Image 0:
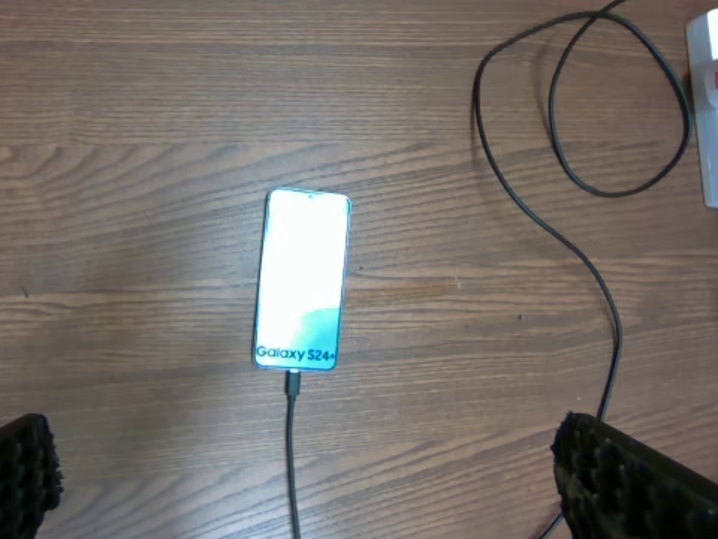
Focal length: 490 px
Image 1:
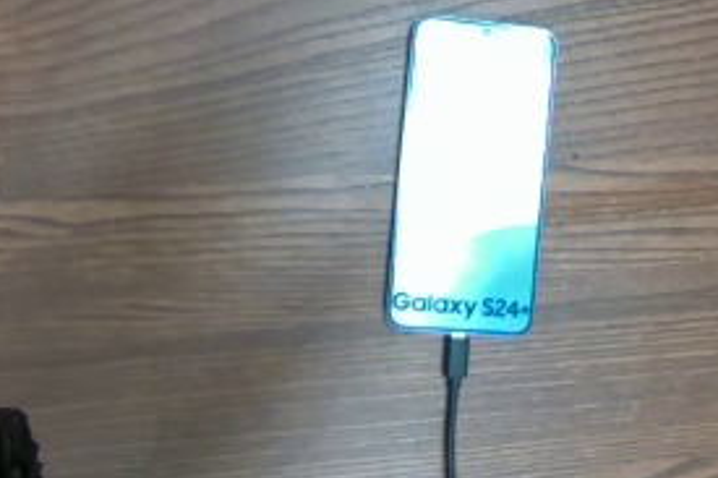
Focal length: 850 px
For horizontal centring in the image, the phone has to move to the left.
